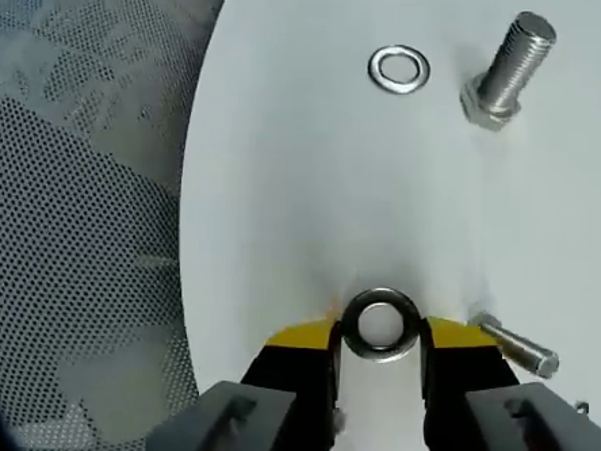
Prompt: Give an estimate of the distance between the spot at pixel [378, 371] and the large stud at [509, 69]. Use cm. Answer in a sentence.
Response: Going straight from the spot at pixel [378, 371] to the large stud at [509, 69] covers 15.3 cm.

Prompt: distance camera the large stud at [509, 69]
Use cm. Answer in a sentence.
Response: Relative to the camera, the large stud at [509, 69] sits at a depth of 8.3 cm.

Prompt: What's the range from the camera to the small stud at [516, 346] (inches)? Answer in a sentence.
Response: The camera sees the small stud at [516, 346] at a depth of 2.9 in.

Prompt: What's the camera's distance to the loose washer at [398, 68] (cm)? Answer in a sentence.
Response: In camera coordinates, the loose washer at [398, 68] has a depth of 14.0 cm.

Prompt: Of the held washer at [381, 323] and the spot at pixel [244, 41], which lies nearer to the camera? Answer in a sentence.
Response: Checking the held washer at [381, 323] against the spot at pixel [244, 41], the one with less depth is the held washer at [381, 323].

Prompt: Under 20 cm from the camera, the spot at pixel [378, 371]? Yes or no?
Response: Yes.

